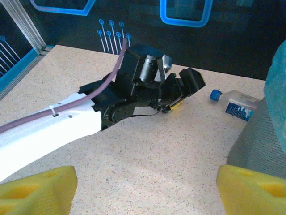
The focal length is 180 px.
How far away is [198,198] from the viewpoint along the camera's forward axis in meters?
0.37

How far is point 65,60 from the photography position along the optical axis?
0.67m

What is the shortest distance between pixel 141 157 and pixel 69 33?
54.7 centimetres

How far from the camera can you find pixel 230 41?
1.583ft

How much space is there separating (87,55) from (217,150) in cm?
56.7

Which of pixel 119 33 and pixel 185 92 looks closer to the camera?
pixel 185 92

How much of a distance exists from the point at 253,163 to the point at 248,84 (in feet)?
1.14

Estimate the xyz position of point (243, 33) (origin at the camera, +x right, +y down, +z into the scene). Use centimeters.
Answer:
(26.2, -19.8, 45.5)

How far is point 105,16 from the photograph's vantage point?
55.0 cm

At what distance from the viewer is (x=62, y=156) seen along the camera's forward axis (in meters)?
0.45

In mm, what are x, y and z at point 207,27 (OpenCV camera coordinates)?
(174, -222, 475)

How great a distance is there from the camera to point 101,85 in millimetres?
317

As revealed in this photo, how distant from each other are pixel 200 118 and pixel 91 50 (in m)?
0.49

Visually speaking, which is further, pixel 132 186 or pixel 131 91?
pixel 132 186

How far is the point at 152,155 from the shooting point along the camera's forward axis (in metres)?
0.43

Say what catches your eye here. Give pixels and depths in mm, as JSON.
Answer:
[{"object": "bin", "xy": [259, 134], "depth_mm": 250}]

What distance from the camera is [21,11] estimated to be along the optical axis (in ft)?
2.10

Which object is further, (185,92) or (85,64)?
(85,64)
